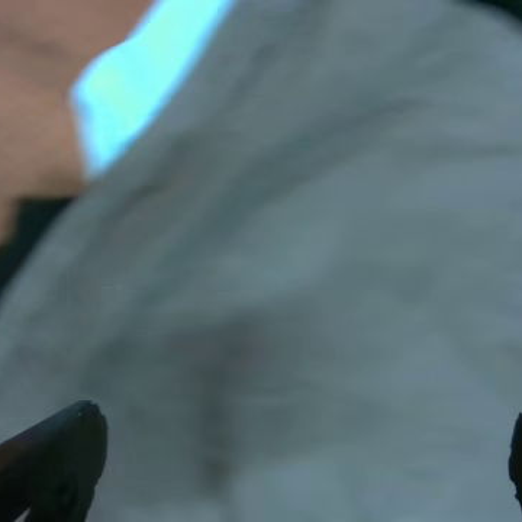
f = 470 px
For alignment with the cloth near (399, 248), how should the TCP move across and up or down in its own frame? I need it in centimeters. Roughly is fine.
Right by 4 cm, down by 2 cm.
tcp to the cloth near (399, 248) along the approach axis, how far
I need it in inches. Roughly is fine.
About 5 in.
